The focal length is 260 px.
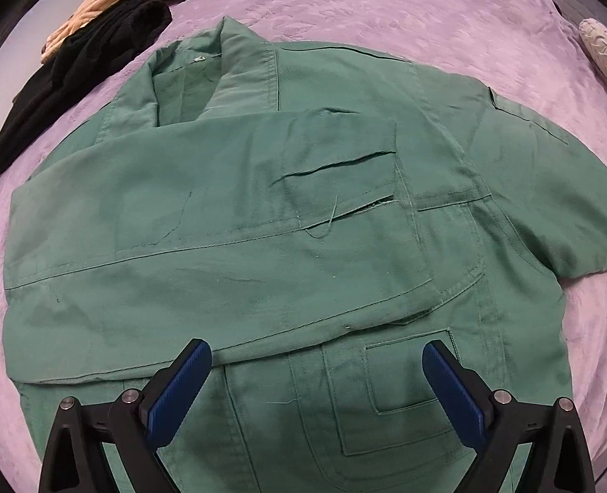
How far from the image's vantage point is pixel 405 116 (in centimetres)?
15.8

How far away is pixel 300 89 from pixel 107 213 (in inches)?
6.50

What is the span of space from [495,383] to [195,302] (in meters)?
0.181

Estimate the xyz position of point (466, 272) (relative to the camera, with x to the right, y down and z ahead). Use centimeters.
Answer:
(9.3, 1.4, 12.6)

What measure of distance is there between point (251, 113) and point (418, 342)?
0.177m

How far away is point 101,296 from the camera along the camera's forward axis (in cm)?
12.8

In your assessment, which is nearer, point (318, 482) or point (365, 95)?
point (318, 482)

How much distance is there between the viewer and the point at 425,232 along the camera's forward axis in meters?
0.133

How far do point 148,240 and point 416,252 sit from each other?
0.157 metres

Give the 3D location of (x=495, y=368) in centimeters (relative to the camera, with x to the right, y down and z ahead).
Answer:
(11.4, 7.1, 11.0)

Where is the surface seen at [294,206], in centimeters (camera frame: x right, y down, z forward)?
(-0.5, -2.2, 14.0)

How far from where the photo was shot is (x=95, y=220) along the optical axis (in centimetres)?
14.3

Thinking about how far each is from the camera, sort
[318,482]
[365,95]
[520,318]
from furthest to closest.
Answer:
[365,95] > [520,318] > [318,482]

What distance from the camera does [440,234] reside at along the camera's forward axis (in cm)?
13.3

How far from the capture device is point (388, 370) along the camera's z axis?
115 millimetres

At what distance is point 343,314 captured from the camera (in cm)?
12.3

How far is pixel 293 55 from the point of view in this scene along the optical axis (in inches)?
7.05

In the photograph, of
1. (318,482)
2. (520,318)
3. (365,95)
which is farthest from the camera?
(365,95)

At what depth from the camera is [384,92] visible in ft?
0.545

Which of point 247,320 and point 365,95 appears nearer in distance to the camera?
point 247,320

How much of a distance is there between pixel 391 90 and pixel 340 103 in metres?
0.046

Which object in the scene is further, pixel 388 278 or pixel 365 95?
pixel 365 95

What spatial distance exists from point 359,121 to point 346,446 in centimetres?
19.5
